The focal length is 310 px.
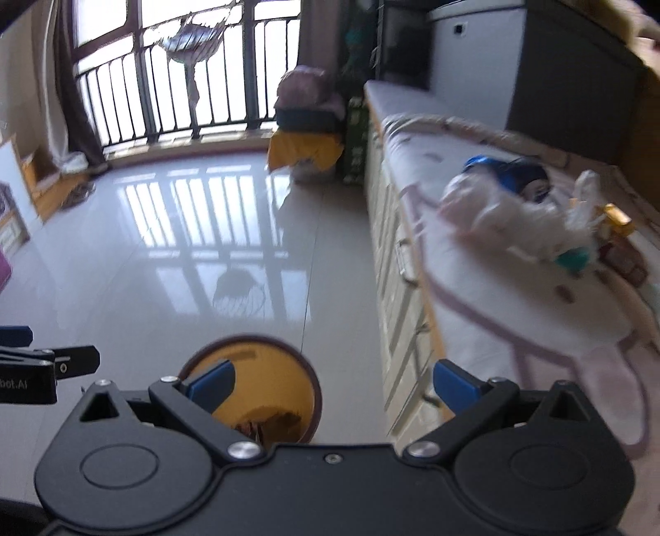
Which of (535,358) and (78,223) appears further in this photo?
(78,223)

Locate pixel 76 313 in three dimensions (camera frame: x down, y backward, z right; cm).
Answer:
(10.0, -83.8, -97.9)

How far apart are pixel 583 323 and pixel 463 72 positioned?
757mm

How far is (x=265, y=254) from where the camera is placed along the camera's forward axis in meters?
1.088

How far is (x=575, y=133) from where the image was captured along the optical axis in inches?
17.51

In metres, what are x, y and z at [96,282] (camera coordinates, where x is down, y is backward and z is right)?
(-0.017, -0.958, -0.977)

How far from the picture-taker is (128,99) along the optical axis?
5.064ft

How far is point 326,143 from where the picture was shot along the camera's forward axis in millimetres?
1276

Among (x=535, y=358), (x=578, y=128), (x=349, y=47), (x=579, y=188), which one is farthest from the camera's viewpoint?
(x=349, y=47)

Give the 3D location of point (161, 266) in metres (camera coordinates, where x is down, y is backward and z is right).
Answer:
(-0.074, -1.025, -0.671)

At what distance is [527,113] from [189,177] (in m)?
1.733

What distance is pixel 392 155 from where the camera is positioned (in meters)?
0.416

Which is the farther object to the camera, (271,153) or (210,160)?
(210,160)

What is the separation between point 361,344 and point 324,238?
0.495 meters

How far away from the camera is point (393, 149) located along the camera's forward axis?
0.425 metres

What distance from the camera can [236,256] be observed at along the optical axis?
1.079m

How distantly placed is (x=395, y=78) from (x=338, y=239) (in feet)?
2.348

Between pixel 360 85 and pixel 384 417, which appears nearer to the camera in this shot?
pixel 384 417

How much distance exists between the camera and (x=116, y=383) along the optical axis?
2.223 ft

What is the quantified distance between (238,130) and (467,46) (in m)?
1.692

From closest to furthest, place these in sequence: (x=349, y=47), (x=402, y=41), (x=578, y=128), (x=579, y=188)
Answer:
1. (x=579, y=188)
2. (x=578, y=128)
3. (x=402, y=41)
4. (x=349, y=47)

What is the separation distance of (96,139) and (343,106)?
1937 mm

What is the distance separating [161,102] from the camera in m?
1.608
